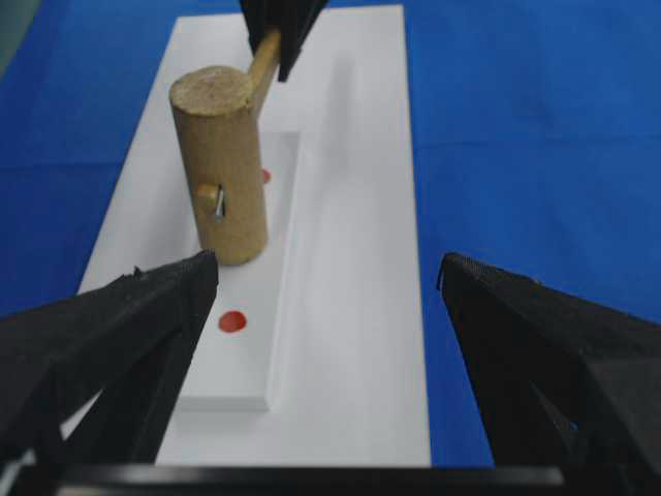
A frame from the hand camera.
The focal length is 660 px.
depth of the spot at (612, 445)
Measured from the camera, the spot at (612, 445) is 0.088 metres away.

Looking at this photo, what's the depth of the small metal pin located at (219, 202)?
The distance from the camera to the small metal pin located at (219, 202) is 0.354 metres.

I need to know which of the spot at (285, 161) and the spot at (460, 416) is farther from the camera.
From the camera's viewpoint, the farther of the spot at (285, 161) and the spot at (460, 416) is the spot at (285, 161).

What's the depth of the spot at (270, 423) in this frame?
From the look of it, the spot at (270, 423) is 0.356 metres from the camera.

Where along the depth axis is the spot at (33, 210), counting from the camera?
The distance from the camera to the spot at (33, 210) comes out to 0.490 metres.

What is the depth value of the spot at (286, 161)?
From the look of it, the spot at (286, 161) is 0.469 metres from the camera.

